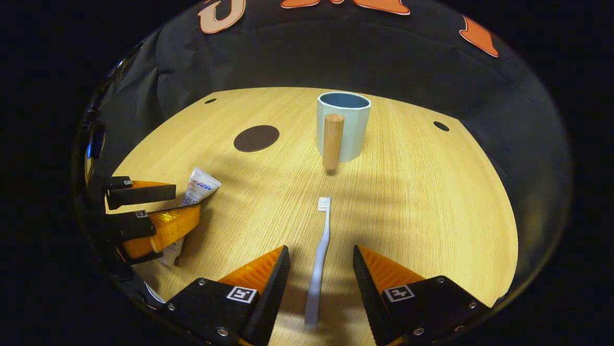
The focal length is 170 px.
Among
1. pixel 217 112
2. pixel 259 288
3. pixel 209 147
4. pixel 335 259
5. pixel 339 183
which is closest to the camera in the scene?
pixel 259 288

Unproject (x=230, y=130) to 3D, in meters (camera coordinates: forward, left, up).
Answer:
(0.330, 0.169, 0.105)

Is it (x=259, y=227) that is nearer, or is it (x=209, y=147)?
(x=259, y=227)

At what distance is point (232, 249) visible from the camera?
0.15 meters

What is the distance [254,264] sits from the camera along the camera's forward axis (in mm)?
104

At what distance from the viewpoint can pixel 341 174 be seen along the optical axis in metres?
0.23

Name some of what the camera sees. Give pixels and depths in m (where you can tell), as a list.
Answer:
- white toothbrush (318, 257): 0.146 m
- dark round coaster (256, 138): 0.294 m
- pale blue cup (349, 126)
- toothpaste tube (197, 189)

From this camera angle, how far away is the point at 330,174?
22.6cm

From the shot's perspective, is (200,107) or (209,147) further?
(200,107)

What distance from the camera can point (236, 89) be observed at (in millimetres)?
572

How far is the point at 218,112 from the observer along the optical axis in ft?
1.38

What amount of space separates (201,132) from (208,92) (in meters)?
0.47

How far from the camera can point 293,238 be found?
0.17 metres

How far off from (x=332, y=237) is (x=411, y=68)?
541 mm

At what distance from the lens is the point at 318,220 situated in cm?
18.0

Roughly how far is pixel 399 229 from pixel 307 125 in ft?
0.86

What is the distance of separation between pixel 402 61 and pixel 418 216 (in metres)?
0.48

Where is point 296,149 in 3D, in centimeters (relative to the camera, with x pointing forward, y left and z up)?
(26.5, 1.7, 4.2)
